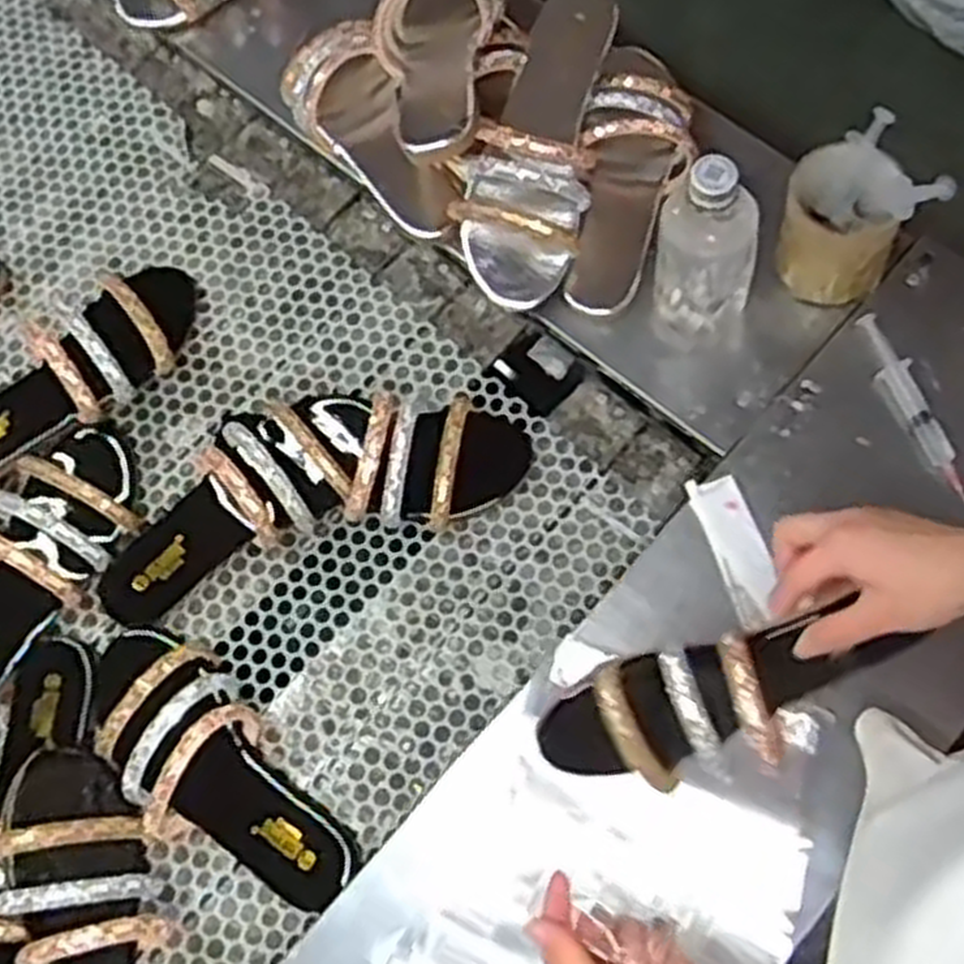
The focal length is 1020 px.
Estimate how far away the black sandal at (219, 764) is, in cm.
70.3
